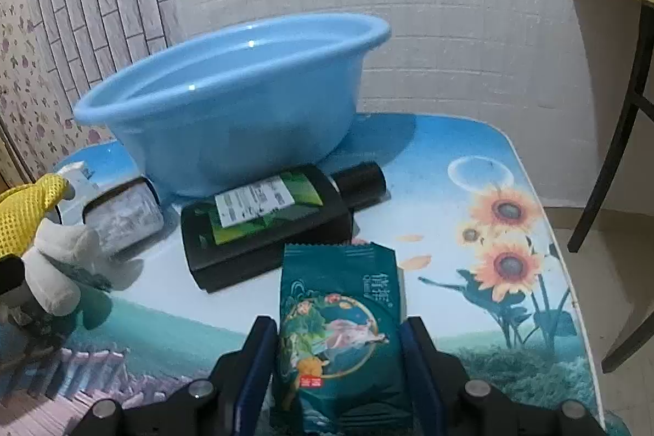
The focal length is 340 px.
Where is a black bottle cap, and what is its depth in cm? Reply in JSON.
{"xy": [359, 184], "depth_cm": 19.4}
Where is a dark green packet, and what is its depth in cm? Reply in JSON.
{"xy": [338, 377], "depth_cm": 10.4}
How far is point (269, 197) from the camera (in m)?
0.186
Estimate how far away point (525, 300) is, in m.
0.144
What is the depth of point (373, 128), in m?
0.288
